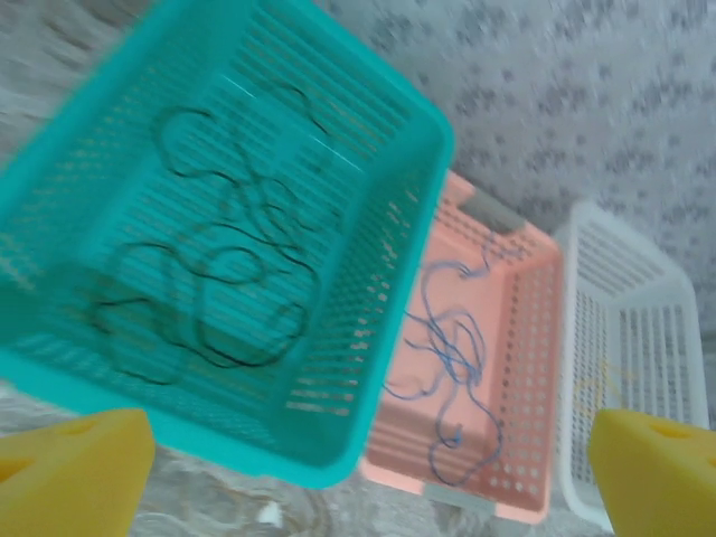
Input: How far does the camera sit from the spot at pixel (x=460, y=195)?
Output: Depth: 0.463 m.
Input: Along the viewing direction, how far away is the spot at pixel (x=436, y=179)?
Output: It's about 0.406 m away.
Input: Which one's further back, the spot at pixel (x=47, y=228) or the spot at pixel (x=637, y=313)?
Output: Looks like the spot at pixel (x=637, y=313).
